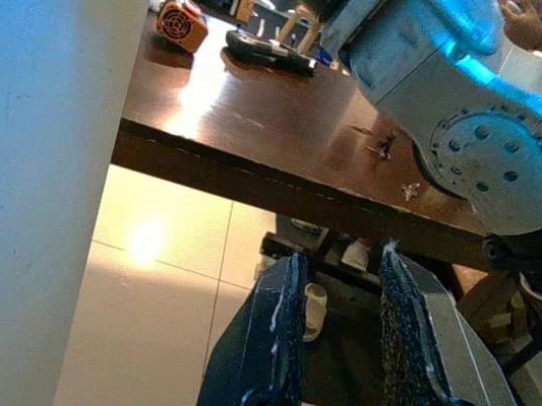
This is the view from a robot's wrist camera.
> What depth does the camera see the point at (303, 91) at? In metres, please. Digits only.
0.790
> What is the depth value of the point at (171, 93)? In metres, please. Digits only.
0.549
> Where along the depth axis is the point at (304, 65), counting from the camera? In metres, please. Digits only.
0.861
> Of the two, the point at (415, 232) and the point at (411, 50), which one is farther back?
point at (415, 232)
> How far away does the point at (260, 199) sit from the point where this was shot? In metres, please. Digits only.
0.539
